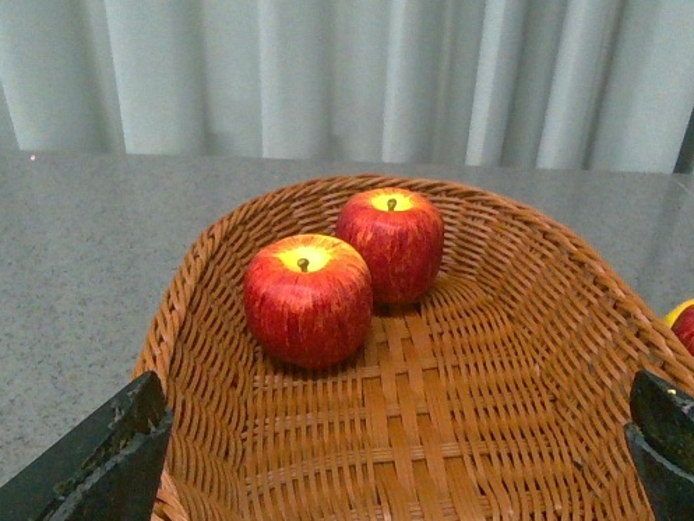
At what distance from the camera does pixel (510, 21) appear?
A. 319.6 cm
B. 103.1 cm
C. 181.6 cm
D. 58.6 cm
D.
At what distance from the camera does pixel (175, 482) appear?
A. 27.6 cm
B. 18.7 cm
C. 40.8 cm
B.
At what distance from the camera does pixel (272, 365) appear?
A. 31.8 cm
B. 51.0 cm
A.
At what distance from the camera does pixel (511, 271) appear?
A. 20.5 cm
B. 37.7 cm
B.
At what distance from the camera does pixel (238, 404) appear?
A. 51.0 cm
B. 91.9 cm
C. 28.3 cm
C.
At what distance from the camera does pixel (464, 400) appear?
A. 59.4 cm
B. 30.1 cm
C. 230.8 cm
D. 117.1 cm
B.
